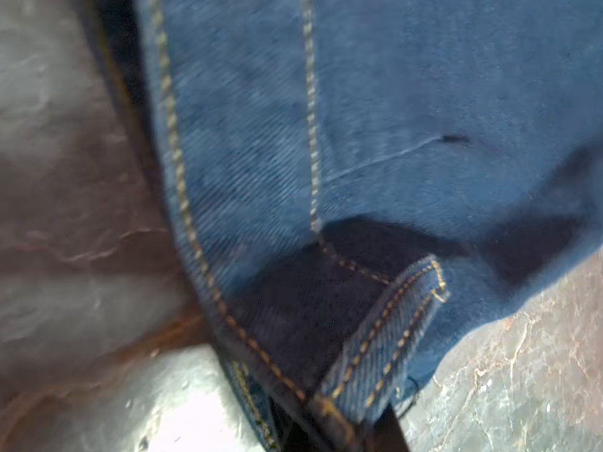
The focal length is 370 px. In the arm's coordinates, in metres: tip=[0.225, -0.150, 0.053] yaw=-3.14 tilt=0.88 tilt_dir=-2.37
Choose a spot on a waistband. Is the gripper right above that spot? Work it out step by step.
Waistband: pixel (336, 418)
Going straight down, the gripper lands at: (252, 341)
Offset right in the picture ≈ -0.016 m (as if seen from straight overhead; perspective puts the point's pixel right of the landing spot)
Offset up in the picture ≈ 0.004 m
Picture right, in the arm's axes = (cos(yaw), sin(yaw)) = (cos(-3.14), sin(-3.14)) = (-1.000, -0.002)
Picture up, in the arm's axes = (-sin(yaw), cos(yaw)) = (0.002, -1.000)
Move = offset right * picture right + offset up * picture up = -0.016 * (-1.000, -0.002) + 0.004 * (0.002, -1.000) = (0.016, -0.004) m
Goal = tip + move = (0.225, -0.150) + (0.016, -0.004) = (0.241, -0.154) m
Length of the move = sqrt(0.016^2 + (-0.004)^2) = 0.016 m
Lined up (within 0.02 m)? 0.016 < 0.02, so yes
